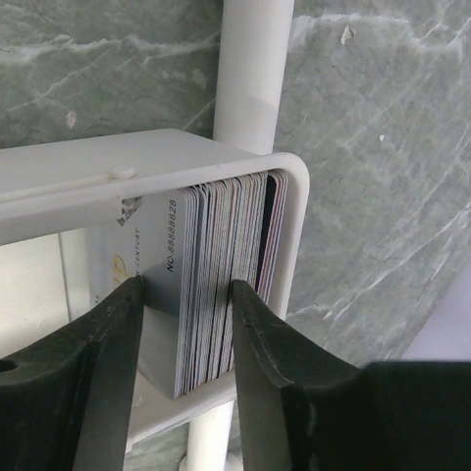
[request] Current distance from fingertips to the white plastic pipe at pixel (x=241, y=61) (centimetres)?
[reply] About 8.6 cm
